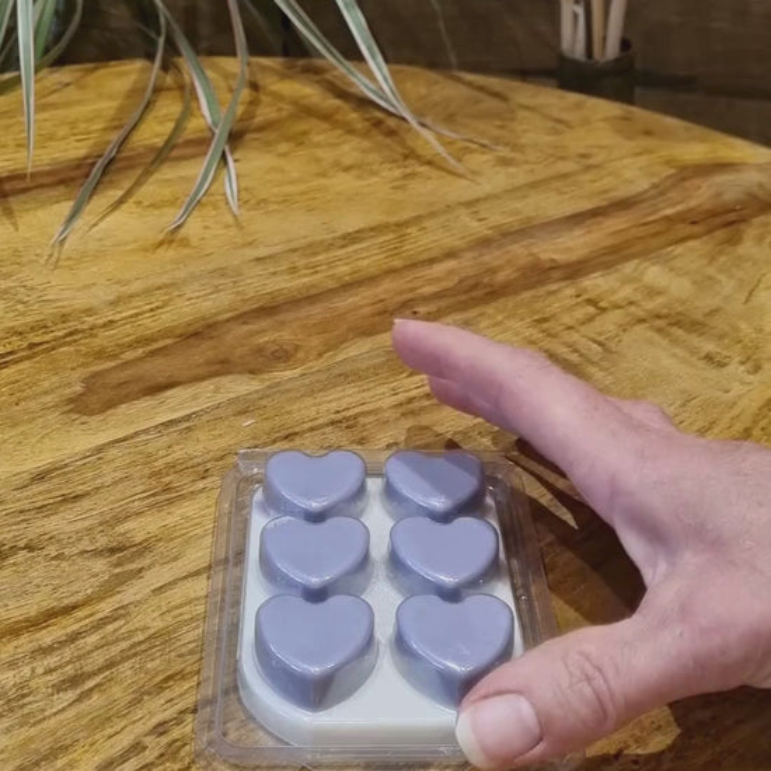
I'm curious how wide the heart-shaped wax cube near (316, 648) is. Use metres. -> About 0.03 m
